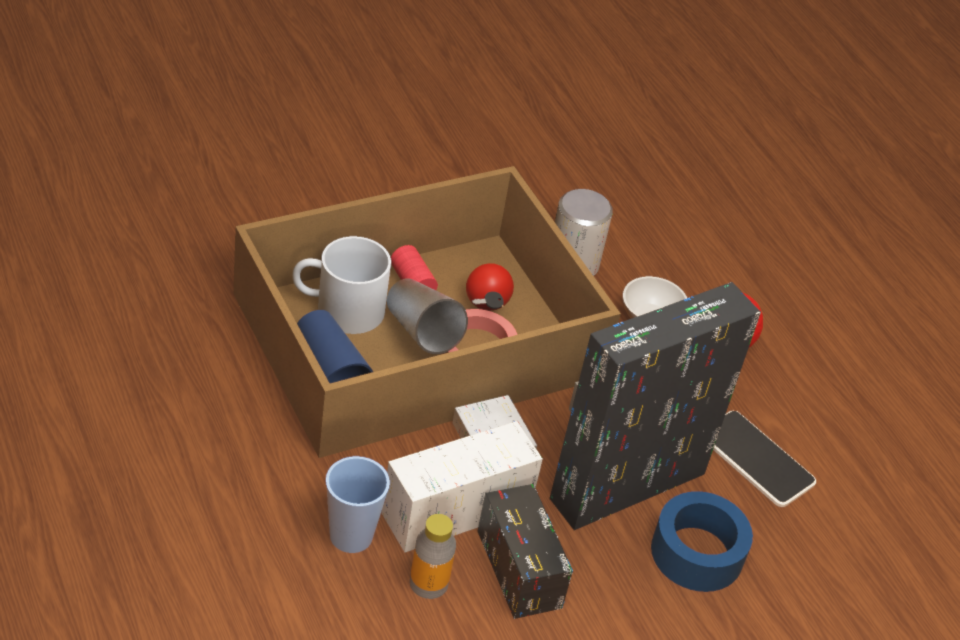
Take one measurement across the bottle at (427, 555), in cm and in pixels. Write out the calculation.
True size: about 4.4 cm
Edges: (414, 553), (453, 559)
Apparent size = sqrt((453 - 414)^2 + (559 - 553)^2) = 39 px
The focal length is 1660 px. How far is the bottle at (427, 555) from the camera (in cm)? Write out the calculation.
Depth = focal length * true size / apparent size = 1660 * 4.4 / 39 = 187.3 cm
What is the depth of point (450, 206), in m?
2.252
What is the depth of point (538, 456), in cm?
193.5
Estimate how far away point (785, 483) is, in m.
2.072
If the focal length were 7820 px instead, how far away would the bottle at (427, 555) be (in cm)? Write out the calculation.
Depth = focal length * true size / apparent size = 7820 * 4.4 / 39 = 882.3 cm
